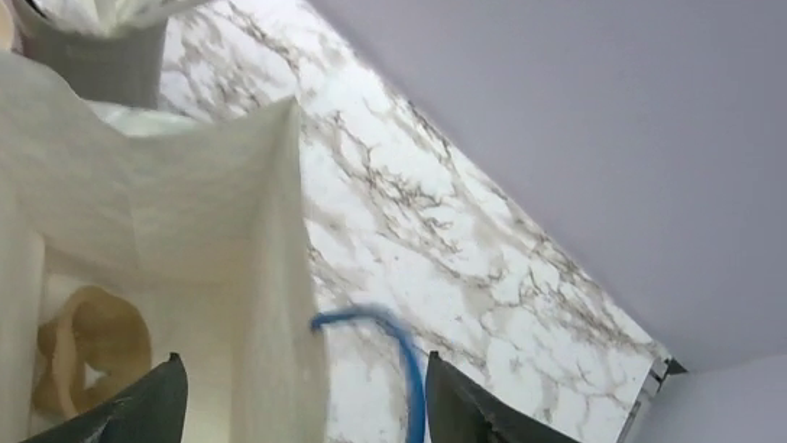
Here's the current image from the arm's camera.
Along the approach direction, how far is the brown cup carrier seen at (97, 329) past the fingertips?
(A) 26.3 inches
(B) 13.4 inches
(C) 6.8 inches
(C) 6.8 inches
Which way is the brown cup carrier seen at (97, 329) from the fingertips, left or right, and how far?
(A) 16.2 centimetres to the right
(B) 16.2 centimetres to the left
(B) 16.2 centimetres to the left
